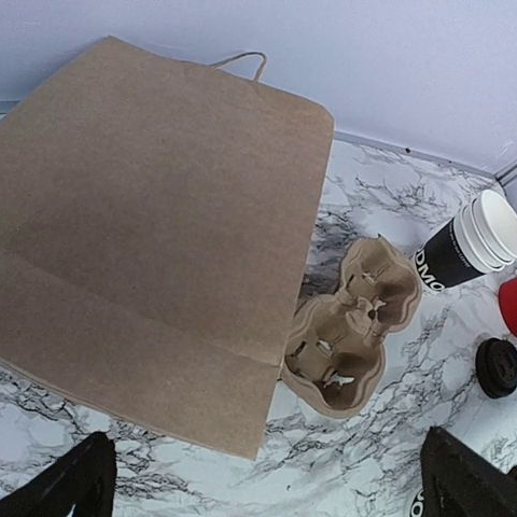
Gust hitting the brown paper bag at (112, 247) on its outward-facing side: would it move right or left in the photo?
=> right
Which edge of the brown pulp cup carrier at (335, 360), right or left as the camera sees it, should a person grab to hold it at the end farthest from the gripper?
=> right
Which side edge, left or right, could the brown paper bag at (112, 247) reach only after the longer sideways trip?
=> right
